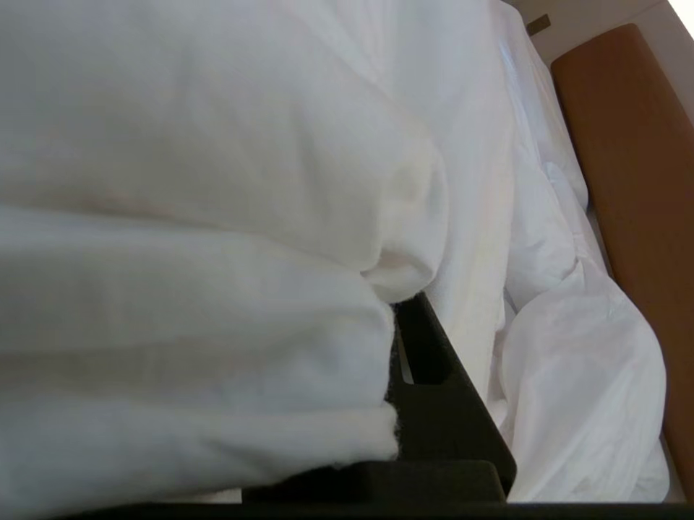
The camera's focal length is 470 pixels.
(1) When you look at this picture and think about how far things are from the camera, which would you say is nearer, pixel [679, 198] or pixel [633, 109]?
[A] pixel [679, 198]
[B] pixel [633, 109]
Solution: A
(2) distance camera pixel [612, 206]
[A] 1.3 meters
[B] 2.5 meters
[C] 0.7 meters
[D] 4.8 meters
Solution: A
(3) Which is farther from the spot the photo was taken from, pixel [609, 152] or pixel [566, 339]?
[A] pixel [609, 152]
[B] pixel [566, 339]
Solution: A
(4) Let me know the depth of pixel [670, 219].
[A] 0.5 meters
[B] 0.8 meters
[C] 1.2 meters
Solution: C
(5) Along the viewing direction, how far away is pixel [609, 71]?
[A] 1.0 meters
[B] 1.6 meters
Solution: B
